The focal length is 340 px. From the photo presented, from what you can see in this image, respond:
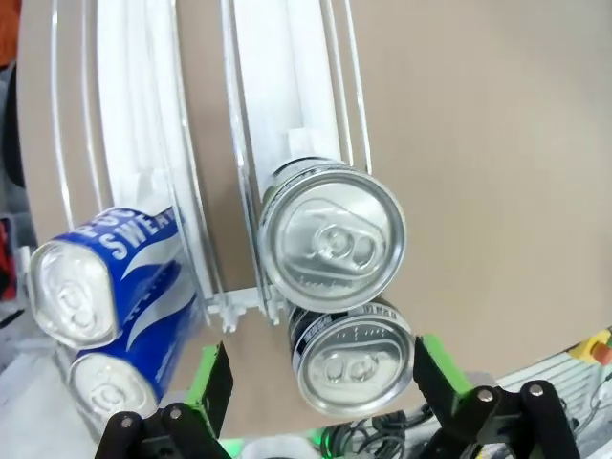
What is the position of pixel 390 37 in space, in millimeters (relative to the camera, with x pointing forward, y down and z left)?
(239, -169, -63)

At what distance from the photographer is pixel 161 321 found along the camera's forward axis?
180mm

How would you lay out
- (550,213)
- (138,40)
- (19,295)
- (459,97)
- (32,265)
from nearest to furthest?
(32,265) < (138,40) < (459,97) < (550,213) < (19,295)

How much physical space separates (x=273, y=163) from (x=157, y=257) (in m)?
0.11

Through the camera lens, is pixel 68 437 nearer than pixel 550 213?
No

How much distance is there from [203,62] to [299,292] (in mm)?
201

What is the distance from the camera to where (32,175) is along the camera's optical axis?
0.23 meters

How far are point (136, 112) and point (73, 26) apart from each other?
0.11 meters

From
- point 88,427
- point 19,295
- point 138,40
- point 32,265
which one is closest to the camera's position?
point 32,265

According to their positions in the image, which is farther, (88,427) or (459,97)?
(88,427)

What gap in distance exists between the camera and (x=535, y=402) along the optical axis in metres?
0.08

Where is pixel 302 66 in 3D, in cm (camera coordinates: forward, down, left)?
(23.5, -13.6, 0.8)

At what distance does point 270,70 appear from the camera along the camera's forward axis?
233 mm

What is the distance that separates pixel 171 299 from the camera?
8.06 inches

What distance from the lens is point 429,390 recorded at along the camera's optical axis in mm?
115

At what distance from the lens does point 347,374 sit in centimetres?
14.1

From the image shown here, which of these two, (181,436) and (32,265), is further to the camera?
(32,265)

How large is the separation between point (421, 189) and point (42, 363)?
1642mm

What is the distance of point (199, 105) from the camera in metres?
0.24

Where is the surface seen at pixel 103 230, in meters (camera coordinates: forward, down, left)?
(0.143, -0.008, 0.099)

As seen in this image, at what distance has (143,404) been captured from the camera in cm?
14.2

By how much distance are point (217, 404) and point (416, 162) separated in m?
0.23

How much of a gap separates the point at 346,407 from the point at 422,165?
20.3cm
